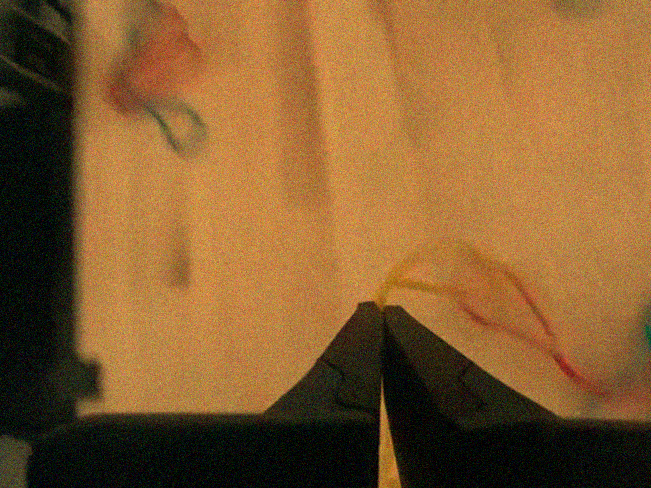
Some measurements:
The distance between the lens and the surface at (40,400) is 58cm.
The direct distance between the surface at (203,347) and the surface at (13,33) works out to 24cm.
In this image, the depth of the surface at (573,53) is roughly 20cm.
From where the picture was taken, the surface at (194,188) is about 27cm away.
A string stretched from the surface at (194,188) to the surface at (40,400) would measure 48cm.
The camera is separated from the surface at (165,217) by 28cm.
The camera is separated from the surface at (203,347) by 25cm.
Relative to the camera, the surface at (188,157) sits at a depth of 28cm.
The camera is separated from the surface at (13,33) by 29cm.
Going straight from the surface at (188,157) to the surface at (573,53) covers 22cm.
